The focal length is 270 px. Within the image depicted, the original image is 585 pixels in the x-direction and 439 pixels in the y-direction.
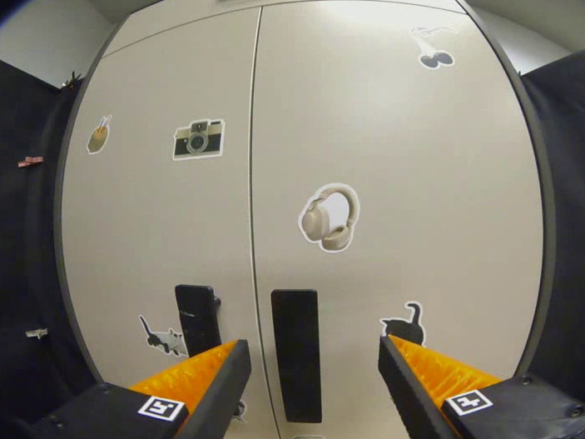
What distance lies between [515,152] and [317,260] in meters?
0.205

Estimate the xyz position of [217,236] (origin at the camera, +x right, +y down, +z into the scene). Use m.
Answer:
(-0.059, 0.015, 0.202)

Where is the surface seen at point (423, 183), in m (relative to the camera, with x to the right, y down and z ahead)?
(0.098, -0.031, 0.181)

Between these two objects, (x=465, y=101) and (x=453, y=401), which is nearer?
(x=453, y=401)

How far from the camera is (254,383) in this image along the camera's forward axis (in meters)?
0.191

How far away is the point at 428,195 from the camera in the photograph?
180 mm

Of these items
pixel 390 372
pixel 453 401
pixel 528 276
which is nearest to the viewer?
pixel 453 401

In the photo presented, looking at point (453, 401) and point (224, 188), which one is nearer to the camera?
point (453, 401)

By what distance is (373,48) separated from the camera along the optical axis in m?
0.193

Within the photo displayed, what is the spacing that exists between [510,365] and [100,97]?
22.40 inches

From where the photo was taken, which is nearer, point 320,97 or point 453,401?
point 453,401

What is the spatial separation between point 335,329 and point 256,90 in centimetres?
23.2

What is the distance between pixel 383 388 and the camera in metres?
0.178

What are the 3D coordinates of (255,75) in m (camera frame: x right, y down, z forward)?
(-0.036, -0.147, 0.207)

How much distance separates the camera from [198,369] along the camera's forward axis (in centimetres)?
10.5

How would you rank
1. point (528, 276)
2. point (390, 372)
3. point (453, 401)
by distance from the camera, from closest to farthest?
point (453, 401) < point (390, 372) < point (528, 276)

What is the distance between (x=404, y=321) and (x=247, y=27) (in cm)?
35.5

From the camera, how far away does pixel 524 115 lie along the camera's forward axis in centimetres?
16.3

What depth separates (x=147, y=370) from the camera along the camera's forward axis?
209 millimetres

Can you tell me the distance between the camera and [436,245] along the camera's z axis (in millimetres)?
178

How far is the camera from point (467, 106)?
0.579 ft

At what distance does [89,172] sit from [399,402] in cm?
34.5

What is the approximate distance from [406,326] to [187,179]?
221 mm
